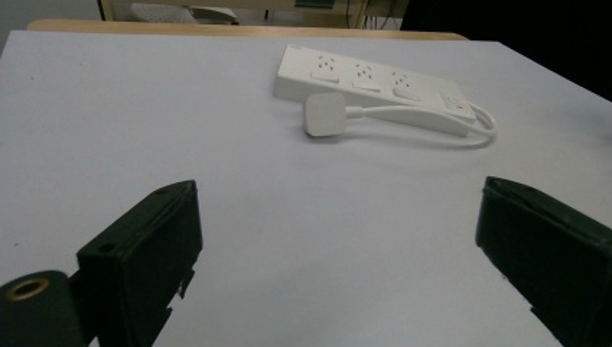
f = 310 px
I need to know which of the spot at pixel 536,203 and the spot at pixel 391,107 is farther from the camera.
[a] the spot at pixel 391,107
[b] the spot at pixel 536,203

a

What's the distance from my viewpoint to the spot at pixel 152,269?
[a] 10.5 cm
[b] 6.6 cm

b

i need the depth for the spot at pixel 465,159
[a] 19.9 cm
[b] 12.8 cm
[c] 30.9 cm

c

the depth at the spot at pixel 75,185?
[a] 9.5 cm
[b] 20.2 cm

b

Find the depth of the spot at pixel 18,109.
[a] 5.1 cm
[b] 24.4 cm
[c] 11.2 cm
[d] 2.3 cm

b

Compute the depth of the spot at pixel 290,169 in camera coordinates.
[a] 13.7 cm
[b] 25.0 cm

b

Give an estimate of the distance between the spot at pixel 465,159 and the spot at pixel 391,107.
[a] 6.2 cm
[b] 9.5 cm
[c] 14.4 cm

b

